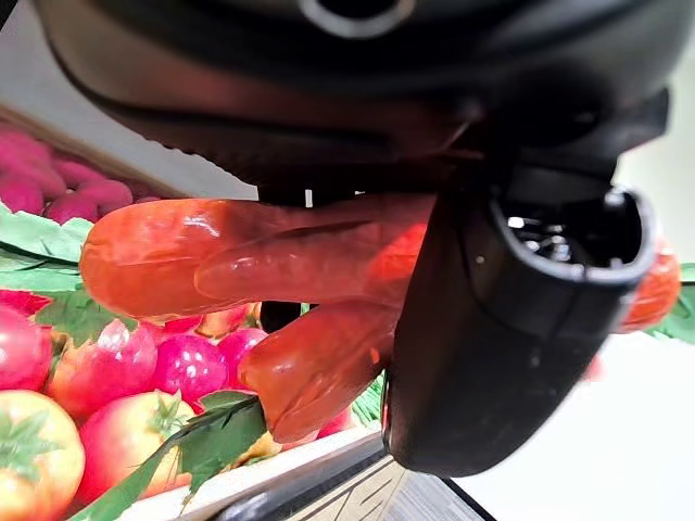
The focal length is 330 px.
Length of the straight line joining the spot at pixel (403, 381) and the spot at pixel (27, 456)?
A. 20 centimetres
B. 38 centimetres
A
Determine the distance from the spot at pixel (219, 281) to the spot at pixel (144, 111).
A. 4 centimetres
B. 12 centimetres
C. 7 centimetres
A
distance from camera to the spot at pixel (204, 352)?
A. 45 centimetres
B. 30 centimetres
B
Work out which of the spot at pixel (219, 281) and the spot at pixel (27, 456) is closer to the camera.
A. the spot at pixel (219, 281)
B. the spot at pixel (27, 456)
A
